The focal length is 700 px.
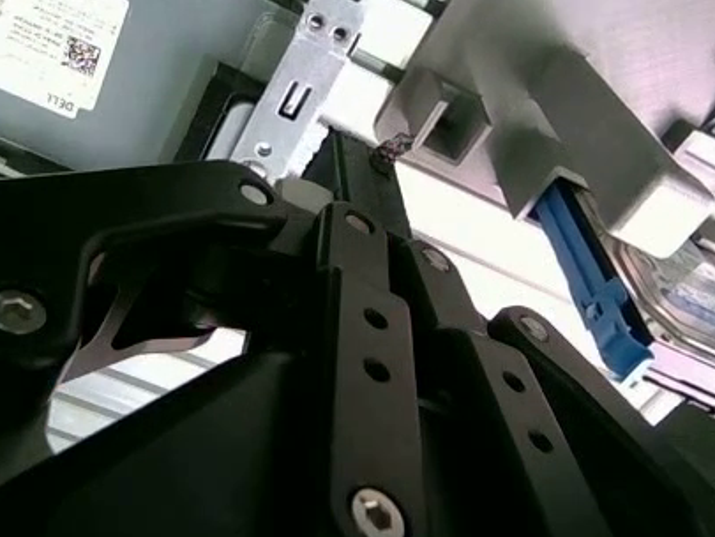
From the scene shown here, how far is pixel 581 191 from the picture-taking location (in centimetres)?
35.5

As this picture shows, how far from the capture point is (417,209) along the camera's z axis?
0.416m

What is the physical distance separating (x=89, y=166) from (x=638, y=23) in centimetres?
27.6

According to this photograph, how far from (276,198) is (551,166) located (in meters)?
0.262

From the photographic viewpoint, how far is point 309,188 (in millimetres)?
136

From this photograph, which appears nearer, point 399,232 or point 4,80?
point 399,232

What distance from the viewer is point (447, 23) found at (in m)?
0.346

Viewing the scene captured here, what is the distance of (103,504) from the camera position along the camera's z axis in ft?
0.199

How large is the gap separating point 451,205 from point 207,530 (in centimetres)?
36.3

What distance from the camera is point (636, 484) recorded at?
0.331 ft

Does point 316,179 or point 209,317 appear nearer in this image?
point 209,317

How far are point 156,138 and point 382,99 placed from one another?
187mm

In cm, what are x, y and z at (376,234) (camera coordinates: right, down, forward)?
(0.3, -0.6, 12.3)

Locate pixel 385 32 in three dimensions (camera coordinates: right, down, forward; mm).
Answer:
(14, -121, 352)

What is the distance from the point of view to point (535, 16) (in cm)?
34.5

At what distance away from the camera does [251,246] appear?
111 millimetres

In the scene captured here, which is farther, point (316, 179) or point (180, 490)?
point (316, 179)

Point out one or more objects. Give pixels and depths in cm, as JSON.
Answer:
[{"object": "disk", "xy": [691, 294], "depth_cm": 32.0}, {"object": "holder", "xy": [585, 11], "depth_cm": 34.4}]
